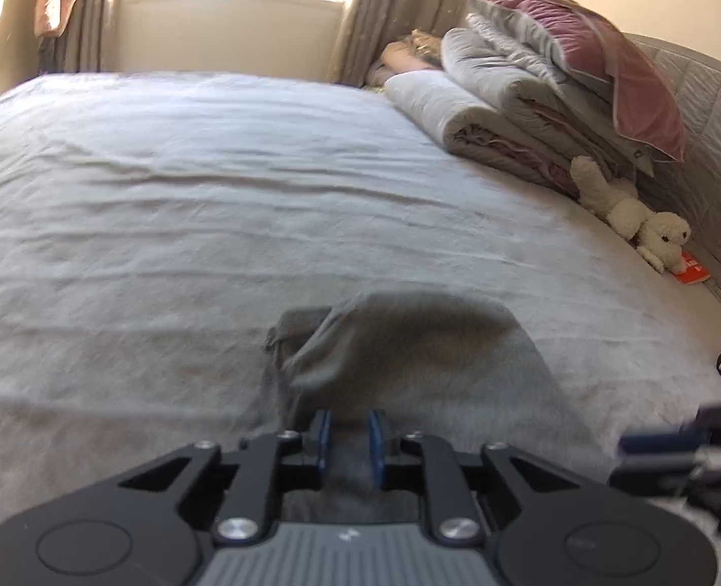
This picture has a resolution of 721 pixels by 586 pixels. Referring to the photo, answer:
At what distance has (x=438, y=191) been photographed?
20.07 inches

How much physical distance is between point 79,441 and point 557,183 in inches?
36.82

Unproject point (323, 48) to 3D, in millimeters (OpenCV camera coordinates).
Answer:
(-215, -1539, 2001)

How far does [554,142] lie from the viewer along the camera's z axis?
2.366ft

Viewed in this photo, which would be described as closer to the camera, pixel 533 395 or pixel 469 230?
pixel 533 395

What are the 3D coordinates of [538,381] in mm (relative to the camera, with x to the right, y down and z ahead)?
(100, 48, 191)

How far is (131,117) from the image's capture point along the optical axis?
558 millimetres

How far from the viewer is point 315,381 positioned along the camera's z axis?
0.16m

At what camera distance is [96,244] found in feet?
0.82

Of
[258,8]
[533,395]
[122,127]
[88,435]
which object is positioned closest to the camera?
[88,435]

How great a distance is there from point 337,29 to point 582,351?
2.40 meters

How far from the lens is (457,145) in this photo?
2.401ft

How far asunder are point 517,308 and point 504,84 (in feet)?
1.93

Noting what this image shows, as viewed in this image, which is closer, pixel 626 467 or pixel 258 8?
pixel 626 467

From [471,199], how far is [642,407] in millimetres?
366

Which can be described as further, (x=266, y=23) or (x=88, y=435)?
(x=266, y=23)

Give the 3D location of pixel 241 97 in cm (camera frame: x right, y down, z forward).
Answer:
(-28.6, -49.0, 81.5)

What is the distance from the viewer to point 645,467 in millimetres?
135

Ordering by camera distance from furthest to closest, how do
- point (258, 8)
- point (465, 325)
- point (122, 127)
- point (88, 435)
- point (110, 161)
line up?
point (258, 8), point (122, 127), point (110, 161), point (465, 325), point (88, 435)

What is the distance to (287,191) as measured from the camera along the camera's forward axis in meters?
0.39

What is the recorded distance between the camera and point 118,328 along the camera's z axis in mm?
193

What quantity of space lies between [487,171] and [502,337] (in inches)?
22.63

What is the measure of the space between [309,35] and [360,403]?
2.45 m
